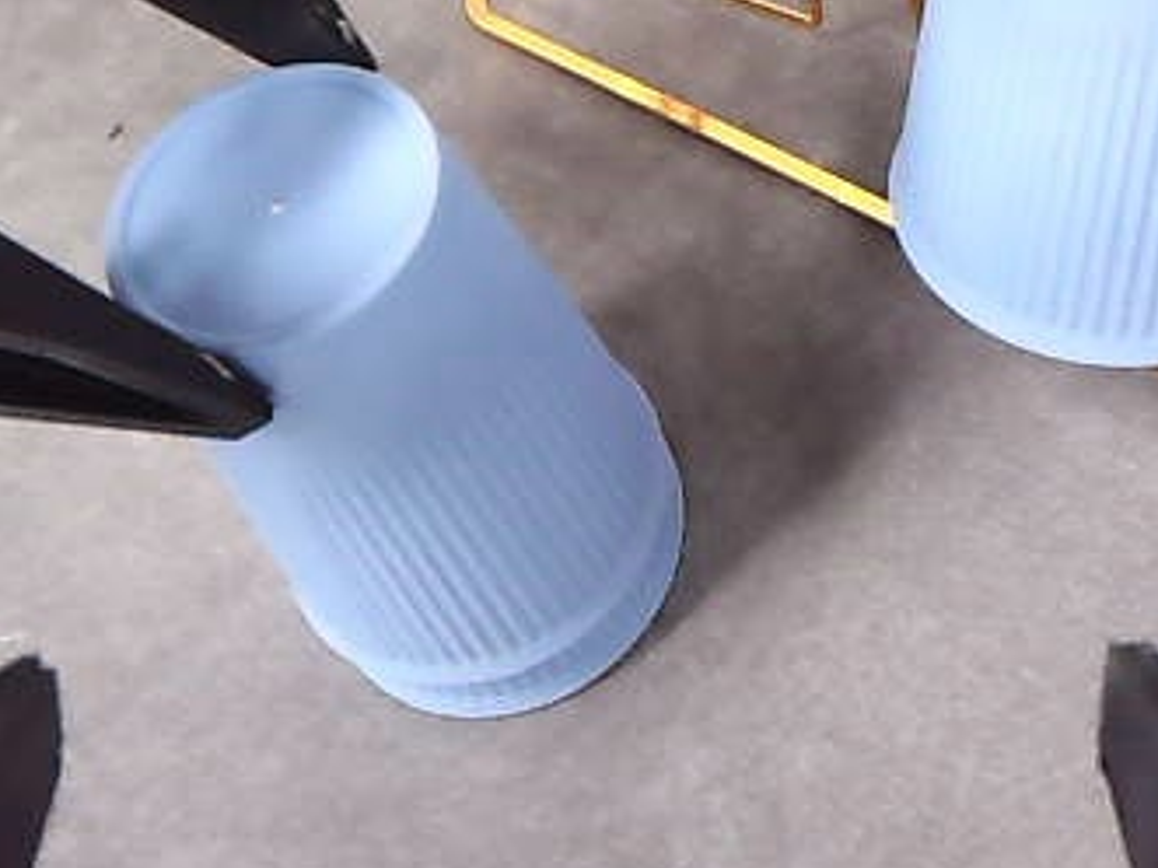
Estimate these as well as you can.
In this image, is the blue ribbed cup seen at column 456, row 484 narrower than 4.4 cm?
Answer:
no
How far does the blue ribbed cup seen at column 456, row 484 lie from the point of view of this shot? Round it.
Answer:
around 26 cm
